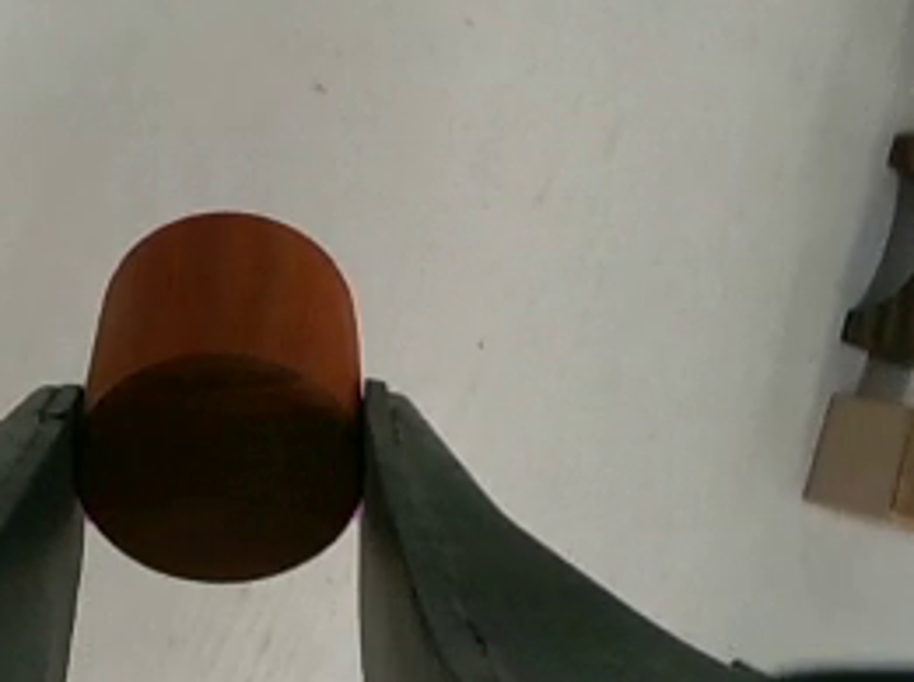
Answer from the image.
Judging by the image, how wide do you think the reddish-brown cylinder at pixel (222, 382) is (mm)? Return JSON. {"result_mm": 26}
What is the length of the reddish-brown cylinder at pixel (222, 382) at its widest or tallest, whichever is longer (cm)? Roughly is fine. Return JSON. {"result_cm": 4}
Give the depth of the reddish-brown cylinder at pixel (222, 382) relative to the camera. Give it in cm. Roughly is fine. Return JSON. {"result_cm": 13}
